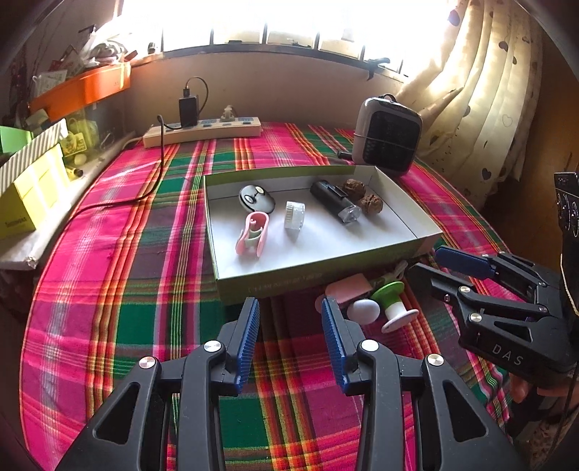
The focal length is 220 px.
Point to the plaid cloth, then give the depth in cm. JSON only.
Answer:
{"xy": [119, 275], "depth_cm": 16.6}

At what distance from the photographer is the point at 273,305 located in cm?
17.2

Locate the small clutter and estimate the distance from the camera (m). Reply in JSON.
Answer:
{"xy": [366, 302], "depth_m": 0.156}

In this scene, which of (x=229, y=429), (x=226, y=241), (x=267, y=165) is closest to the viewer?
(x=229, y=429)

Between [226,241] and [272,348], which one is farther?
[226,241]

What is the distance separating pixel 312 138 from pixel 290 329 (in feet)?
1.39

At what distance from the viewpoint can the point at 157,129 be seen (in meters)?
0.38

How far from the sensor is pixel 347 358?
0.07m

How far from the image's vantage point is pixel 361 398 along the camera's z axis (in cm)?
12.5

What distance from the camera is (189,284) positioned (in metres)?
0.17

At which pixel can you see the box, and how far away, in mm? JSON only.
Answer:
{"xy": [274, 284], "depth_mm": 160}

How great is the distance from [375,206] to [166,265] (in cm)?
23.8

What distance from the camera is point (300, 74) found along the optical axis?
0.46 metres

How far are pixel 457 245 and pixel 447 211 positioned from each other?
3.72 inches

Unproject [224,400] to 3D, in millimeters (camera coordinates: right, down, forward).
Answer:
(-42, 101, 117)

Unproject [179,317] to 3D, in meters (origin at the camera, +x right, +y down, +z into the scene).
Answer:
(-0.085, 0.055, 0.152)

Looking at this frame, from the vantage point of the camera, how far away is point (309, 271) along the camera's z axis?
0.534 ft

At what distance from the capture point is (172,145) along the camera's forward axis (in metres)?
0.37

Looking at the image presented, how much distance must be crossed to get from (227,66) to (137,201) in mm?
441

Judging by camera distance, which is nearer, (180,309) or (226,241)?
(180,309)
